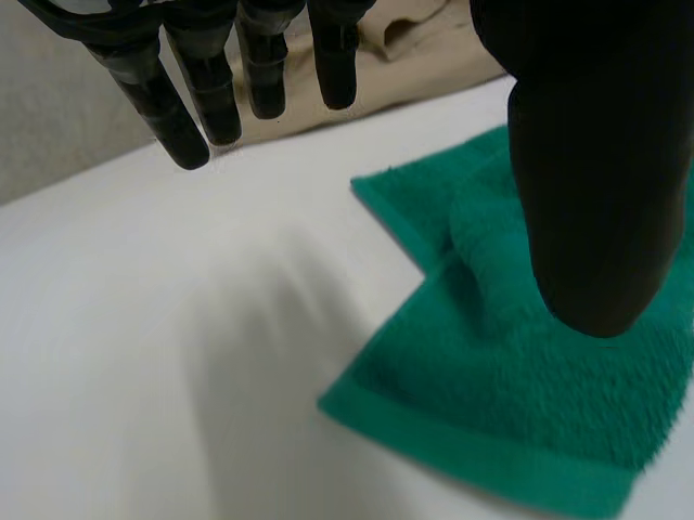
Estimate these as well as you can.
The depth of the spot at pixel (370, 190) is 33 cm.
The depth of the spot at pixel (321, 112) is 44 cm.
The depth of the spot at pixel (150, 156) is 52 cm.
